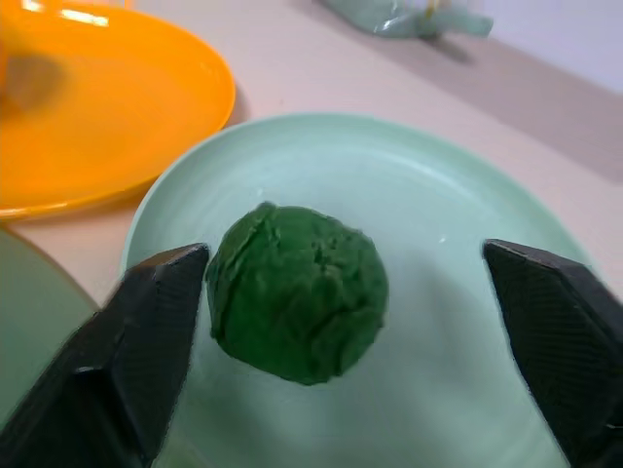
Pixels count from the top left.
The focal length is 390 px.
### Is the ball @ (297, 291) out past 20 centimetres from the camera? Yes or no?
No

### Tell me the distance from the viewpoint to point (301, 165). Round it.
21 centimetres

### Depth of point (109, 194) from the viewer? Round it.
16 centimetres

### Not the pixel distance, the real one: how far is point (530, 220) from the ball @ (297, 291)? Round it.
15 centimetres

